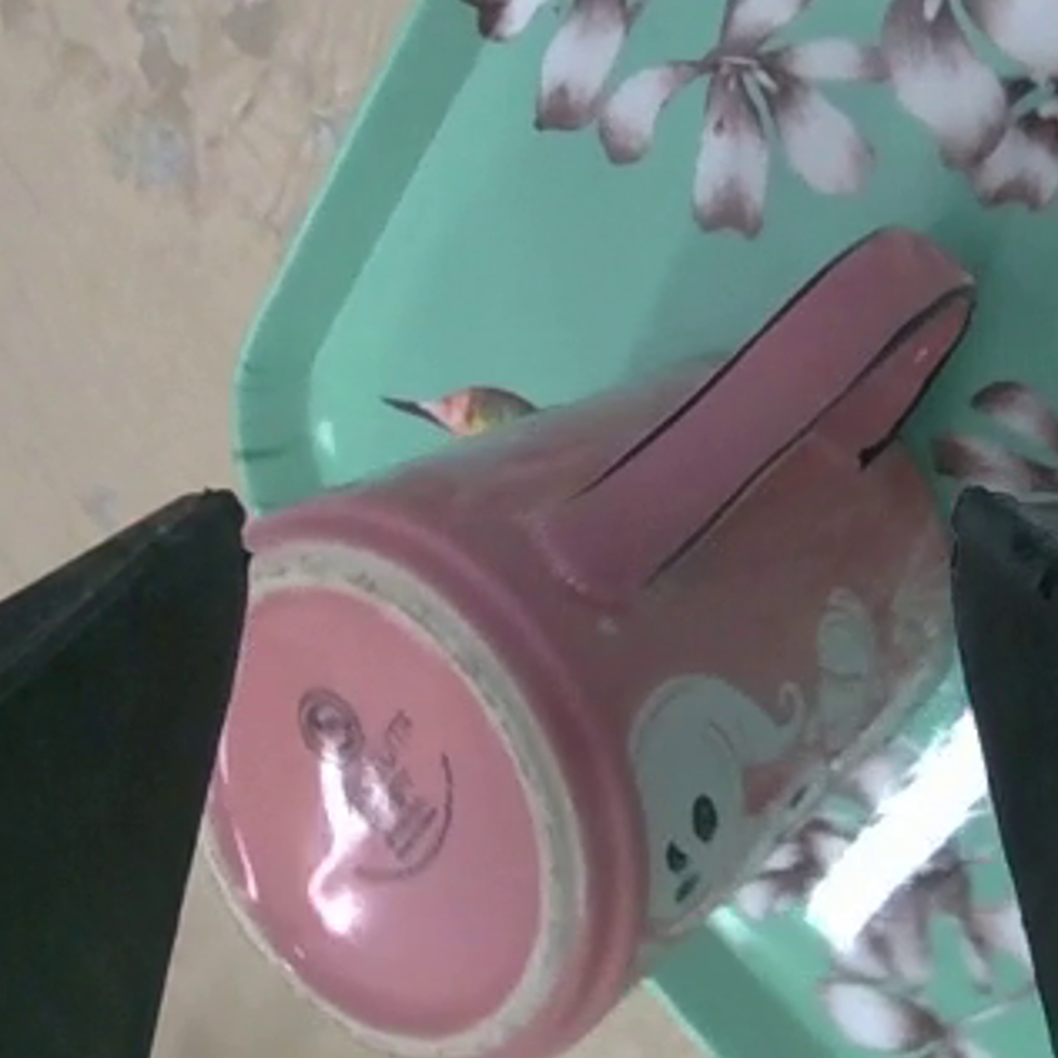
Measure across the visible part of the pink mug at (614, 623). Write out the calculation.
Actual size ≈ 7.4 cm
Edge pixels: (520, 421), (736, 885)
Size in the image = sqrt((736 - 520)^2 + (885 - 421)^2) = 512 px
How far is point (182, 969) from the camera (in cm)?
43.9
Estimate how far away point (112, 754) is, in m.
0.11
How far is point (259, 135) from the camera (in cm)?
36.0
